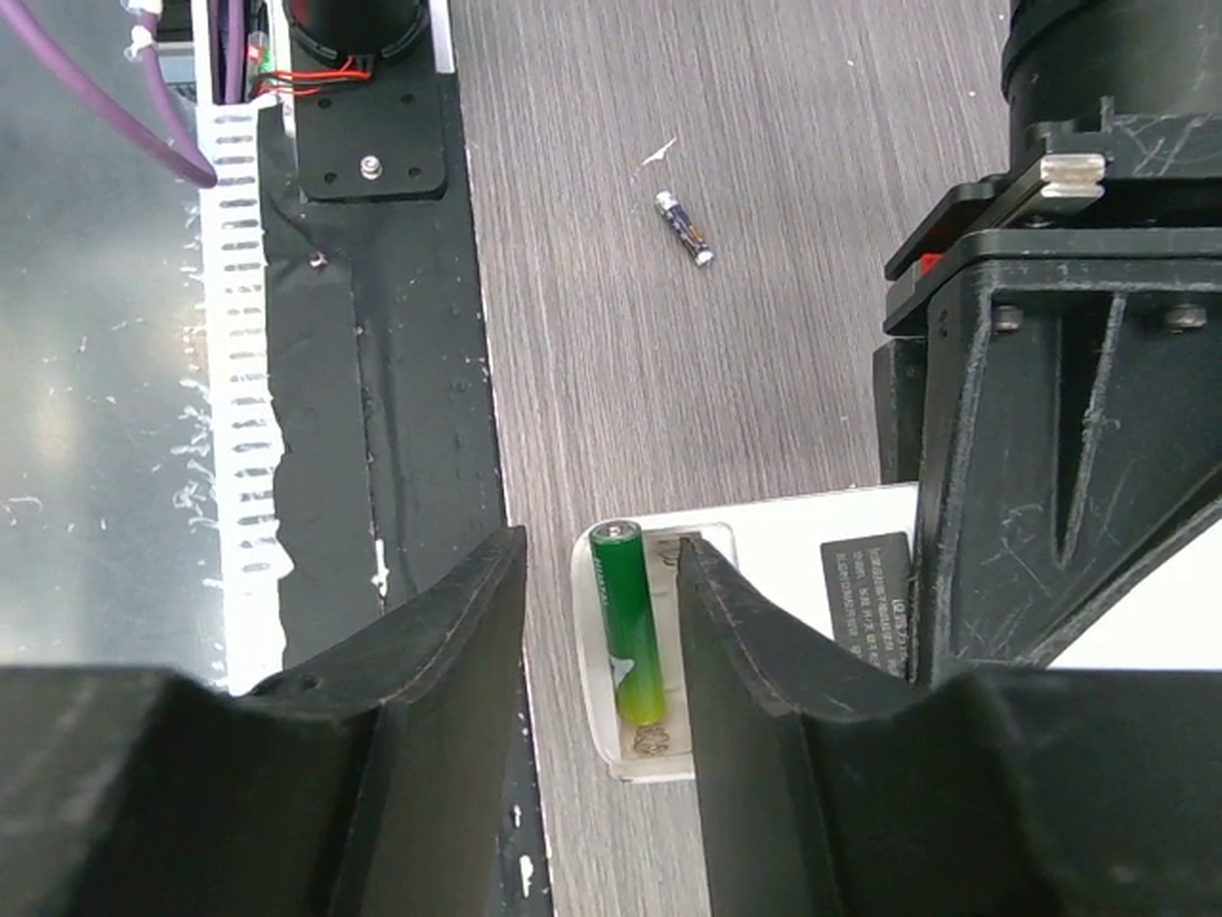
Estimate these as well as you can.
Judging from the image, the small green cylindrical battery is about 1.7 inches long.
